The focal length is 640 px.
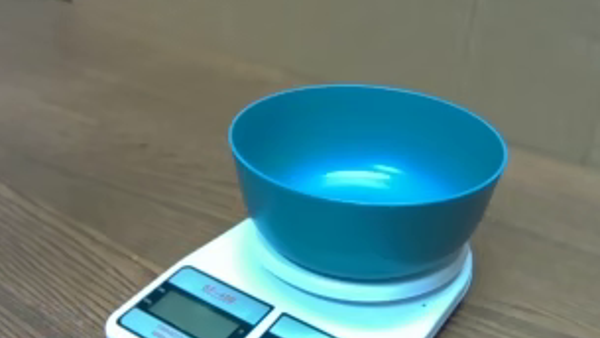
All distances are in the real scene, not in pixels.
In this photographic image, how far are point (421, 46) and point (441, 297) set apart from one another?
37.2 cm

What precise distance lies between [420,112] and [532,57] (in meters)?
0.23

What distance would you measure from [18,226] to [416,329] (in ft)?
0.95

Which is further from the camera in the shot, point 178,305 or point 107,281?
point 107,281

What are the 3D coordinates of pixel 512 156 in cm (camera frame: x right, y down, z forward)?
(21.1, -1.2, 61.2)

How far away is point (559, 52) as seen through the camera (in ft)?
1.93

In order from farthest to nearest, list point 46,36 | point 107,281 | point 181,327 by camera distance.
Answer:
point 46,36 > point 107,281 > point 181,327

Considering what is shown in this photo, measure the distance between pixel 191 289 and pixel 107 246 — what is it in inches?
3.88

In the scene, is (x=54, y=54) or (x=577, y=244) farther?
(x=54, y=54)

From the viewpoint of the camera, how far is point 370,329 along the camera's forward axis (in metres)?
0.35

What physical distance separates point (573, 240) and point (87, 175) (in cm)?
39.3

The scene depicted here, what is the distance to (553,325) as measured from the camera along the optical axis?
390 mm

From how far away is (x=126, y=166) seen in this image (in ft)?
1.84

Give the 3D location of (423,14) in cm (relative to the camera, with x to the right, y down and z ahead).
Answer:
(13.3, -16.5, 66.5)

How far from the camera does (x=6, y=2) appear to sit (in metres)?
1.01

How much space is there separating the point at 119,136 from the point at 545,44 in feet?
1.36

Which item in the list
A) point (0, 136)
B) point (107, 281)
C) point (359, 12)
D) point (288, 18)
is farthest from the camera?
point (288, 18)

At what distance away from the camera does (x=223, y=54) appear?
2.800 feet

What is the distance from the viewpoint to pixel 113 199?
1.674 feet

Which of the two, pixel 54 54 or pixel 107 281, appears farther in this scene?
pixel 54 54

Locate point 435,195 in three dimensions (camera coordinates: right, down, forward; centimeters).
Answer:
(9.4, 1.8, 43.3)

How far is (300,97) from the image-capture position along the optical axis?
448 mm

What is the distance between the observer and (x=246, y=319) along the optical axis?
36.2 centimetres
